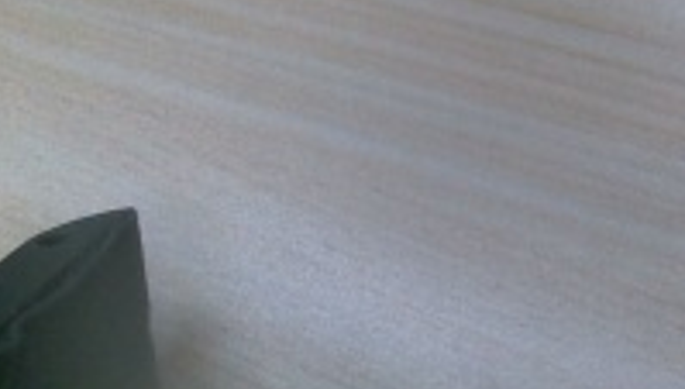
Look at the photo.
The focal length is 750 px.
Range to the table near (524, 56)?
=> 12.3 cm
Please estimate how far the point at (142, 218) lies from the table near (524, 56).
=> 6.6 cm
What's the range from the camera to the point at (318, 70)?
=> 12.5 cm
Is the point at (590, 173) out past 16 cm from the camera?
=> no
